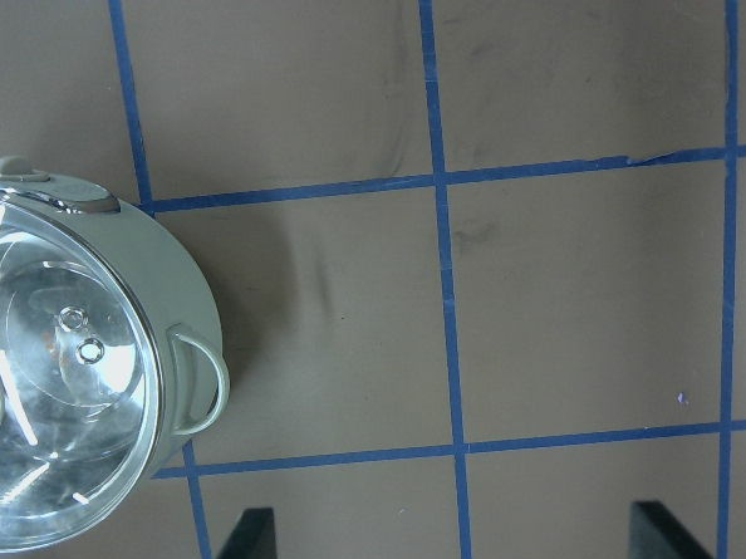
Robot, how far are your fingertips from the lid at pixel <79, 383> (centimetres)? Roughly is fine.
The distance from the fingertips to the lid at pixel <79, 383> is 39 cm.
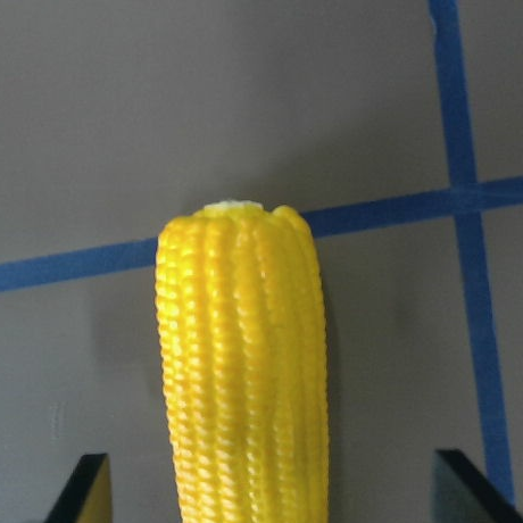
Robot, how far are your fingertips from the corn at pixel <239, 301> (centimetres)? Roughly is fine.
The distance from the fingertips to the corn at pixel <239, 301> is 5 cm.
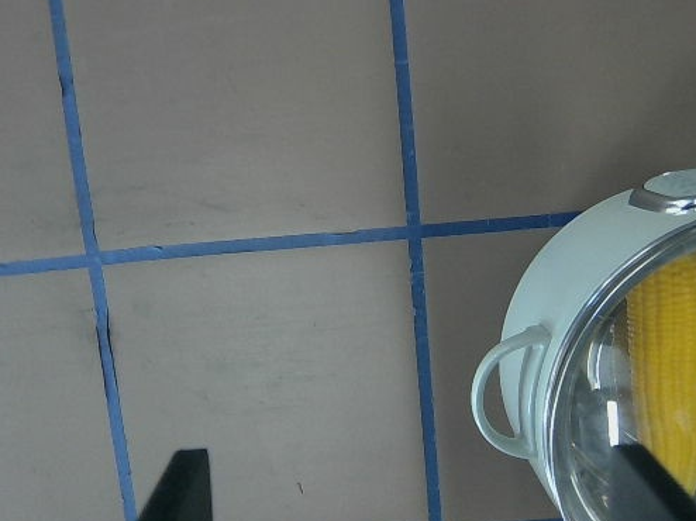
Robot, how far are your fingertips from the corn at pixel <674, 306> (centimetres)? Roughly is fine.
The distance from the fingertips to the corn at pixel <674, 306> is 28 cm.
